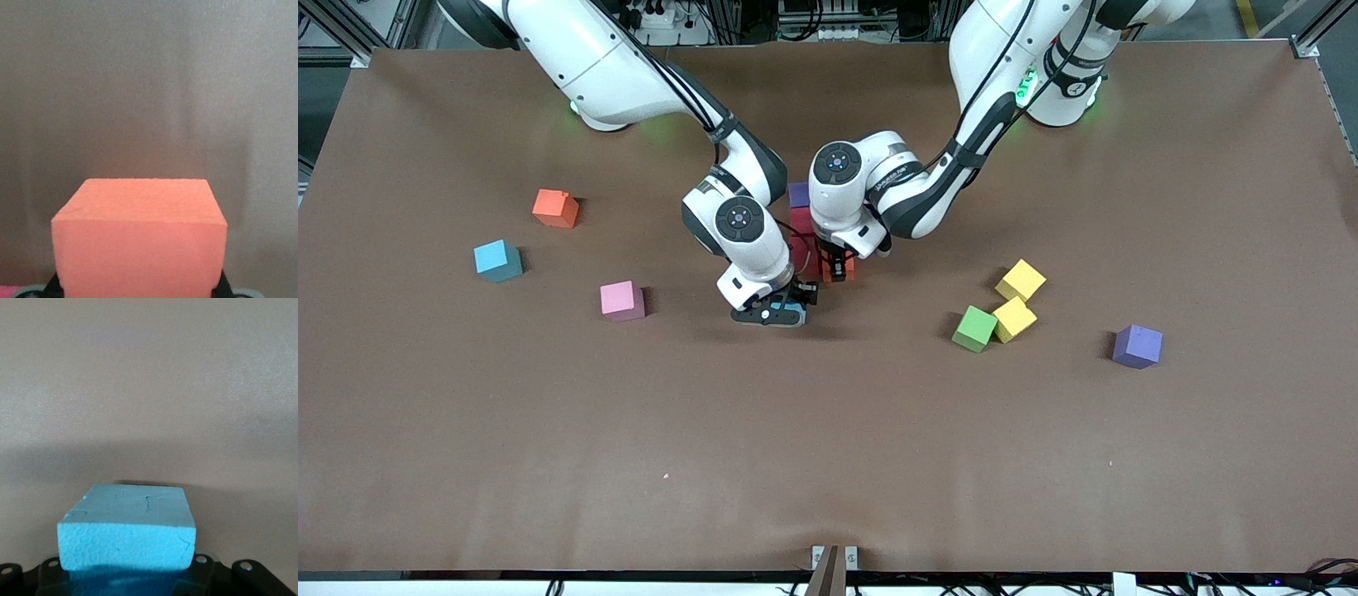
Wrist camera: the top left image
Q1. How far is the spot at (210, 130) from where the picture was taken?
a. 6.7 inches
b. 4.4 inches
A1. a.

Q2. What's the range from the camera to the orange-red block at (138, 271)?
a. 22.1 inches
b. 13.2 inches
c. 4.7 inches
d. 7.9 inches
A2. c.

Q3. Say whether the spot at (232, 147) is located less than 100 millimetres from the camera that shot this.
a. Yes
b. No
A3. b.

